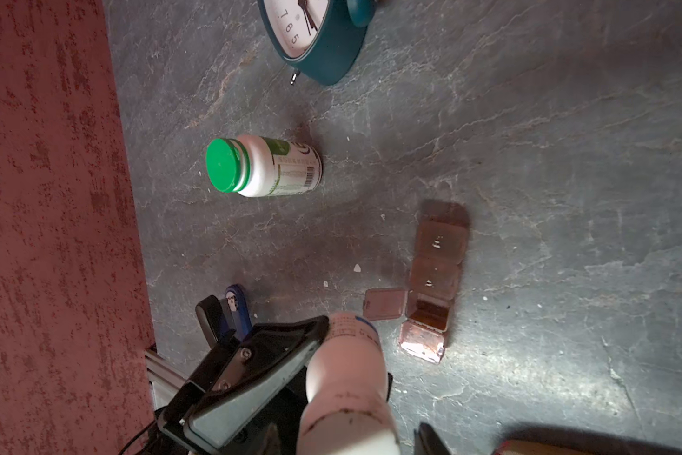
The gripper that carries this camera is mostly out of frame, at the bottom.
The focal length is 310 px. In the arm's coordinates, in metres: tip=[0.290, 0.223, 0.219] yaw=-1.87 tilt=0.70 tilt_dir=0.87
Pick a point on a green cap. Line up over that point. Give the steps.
Green cap: pixel (223, 165)
Where the gripper would land: (339, 446)
Gap right in the picture: about -0.189 m
Gap up in the picture: about 0.091 m
Picture right, in the arm's axes = (cos(yaw), sin(yaw)) = (cos(-1.87), sin(-1.87)) = (-0.295, -0.956)
Picture up, in the arm's axes = (-sin(yaw), cos(yaw)) = (0.956, -0.295)
Move = gap right * picture right + gap up * picture up = -0.189 * (-0.295, -0.956) + 0.091 * (0.956, -0.295) = (0.143, 0.154) m
Target = tip + move = (0.290, 0.223) + (0.143, 0.154) = (0.433, 0.377) m
Distance to move = sqrt(0.143^2 + 0.154^2) = 0.210 m
Lined up to begin with (within 0.02 m)? 0.210 >= 0.02, so no
